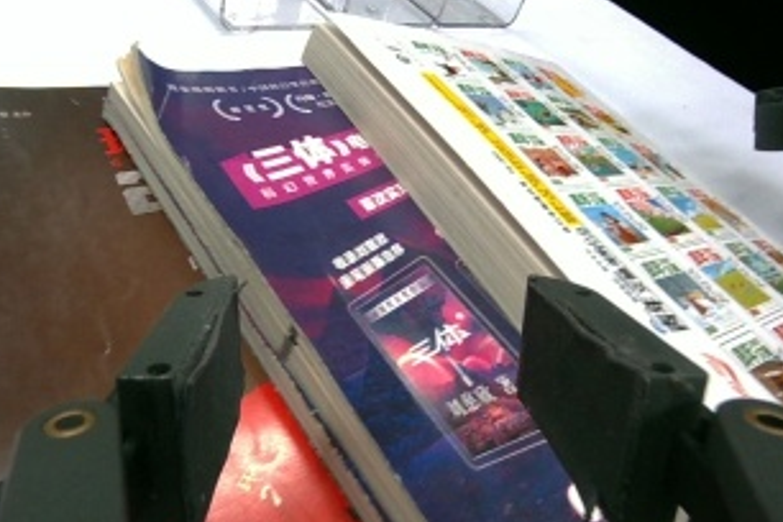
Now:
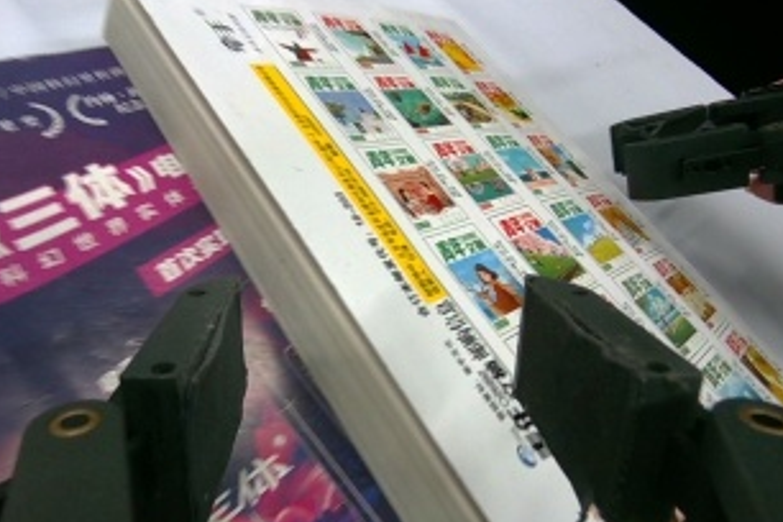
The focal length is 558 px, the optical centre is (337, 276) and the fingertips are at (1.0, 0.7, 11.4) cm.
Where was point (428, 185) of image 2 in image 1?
[556, 160]
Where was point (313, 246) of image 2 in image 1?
[483, 178]
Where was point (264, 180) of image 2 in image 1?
[443, 137]
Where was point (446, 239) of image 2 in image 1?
[575, 193]
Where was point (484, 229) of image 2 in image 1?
[604, 192]
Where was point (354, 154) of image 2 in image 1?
[500, 133]
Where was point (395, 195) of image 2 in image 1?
[533, 161]
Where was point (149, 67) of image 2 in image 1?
[342, 73]
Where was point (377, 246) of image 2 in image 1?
[526, 187]
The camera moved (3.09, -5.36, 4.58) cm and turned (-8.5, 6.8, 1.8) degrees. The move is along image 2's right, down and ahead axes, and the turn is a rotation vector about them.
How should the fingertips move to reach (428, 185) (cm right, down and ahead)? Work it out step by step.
In image 1: (556, 160)
Lens distortion: small
Corrected for the turn = (556, 160) rotated by (8.5, -6.8, -1.8) degrees = (485, 71)
Parallax in y = 71 − 185 = -114 px
Pixels from centre = 71 − 276 = -205 px
Depth = (focal length × move down − pixels from centre × move ahead) ÷ parallax = (558 × (-5.36) − (-205) × 4.58) ÷ (-114) = (-2990.88 − (-938.9)) ÷ (-114) = -2051.98 ÷ (-114) = 18.0 cm
Right of the camera = (x − centre x) × depth ÷ focal length = (428 − 337) × 18.0 ÷ 558 = 2.9 cm
Down from the camera = (y − centre y) × depth ÷ focal length = (185 − 276) × 18.0 ÷ 558 = -2.9 cm
From the fingertips = (right, down, depth) − fingertips = (2.9, -2.9, 18.0) − (1.0, 0.7, 11.4) = (1.9, -3.6, 6.6) cm
Between the fingers? no
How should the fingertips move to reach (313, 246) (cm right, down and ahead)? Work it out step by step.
In image 1: (483, 178)
Lens distortion: small
Corrected for the turn = (483, 178) rotated by (8.5, -6.8, -1.8) degrees = (414, 89)
Parallax in y = 89 − 246 = -157 px
Pixels from centre = 89 − 276 = -187 px
Depth = (focal length × move down − pixels from centre × move ahead) ÷ parallax = (558 × (-5.36) − (-187) × 4.58) ÷ (-157) = (-2990.88 − (-856.46)) ÷ (-157) = -2134.42 ÷ (-157) = 13.6 cm
Right of the camera = (x − centre x) × depth ÷ focal length = (313 − 337) × 13.6 ÷ 558 = -0.6 cm
Down from the camera = (y − centre y) × depth ÷ focal length = (246 − 276) × 13.6 ÷ 558 = -0.7 cm
From the fingertips = (right, down, depth) − fingertips = (-0.6, -0.7, 13.6) − (1.0, 0.7, 11.4) = (-1.6, -1.4, 2.2) cm
Between the fingers? no
